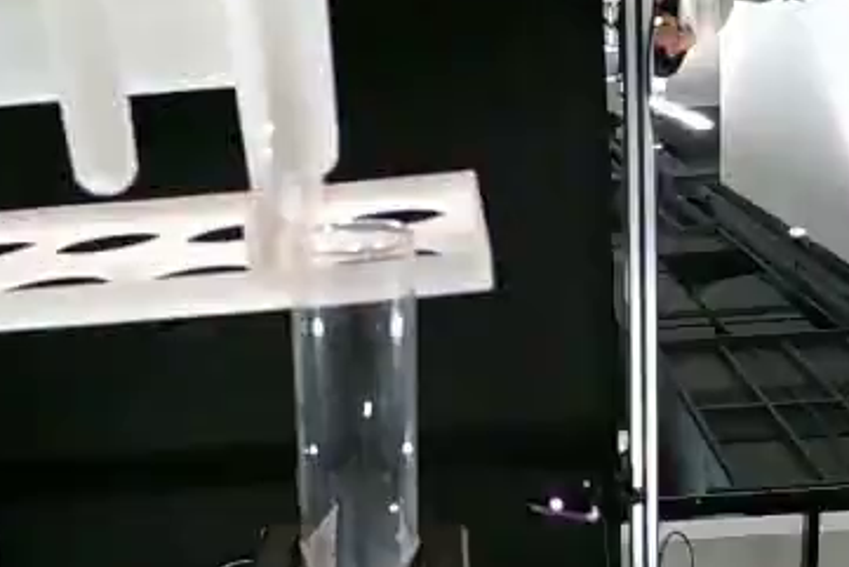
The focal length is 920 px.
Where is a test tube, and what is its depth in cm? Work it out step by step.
Location: (353, 314)
Endpoints: (302, 524), (417, 522)
Apparent span = √((417 - 302)² + (524 - 522)²) = 115 px
Physical span ≈ 1.7 cm
Distance from the camera = focal length × physical span / apparent span = 920 × 1.7 / 115 = 13.6 cm
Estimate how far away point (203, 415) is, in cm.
152.2
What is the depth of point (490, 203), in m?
1.422
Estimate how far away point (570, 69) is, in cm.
136.1
